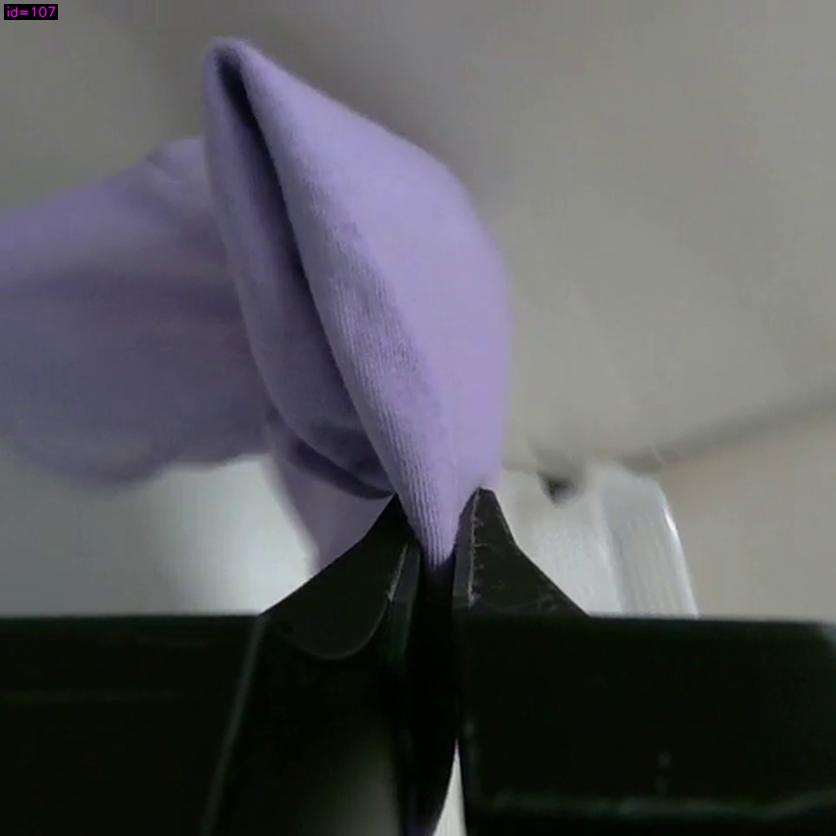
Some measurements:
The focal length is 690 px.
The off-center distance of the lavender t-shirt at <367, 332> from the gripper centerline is 13 millimeters to the left.
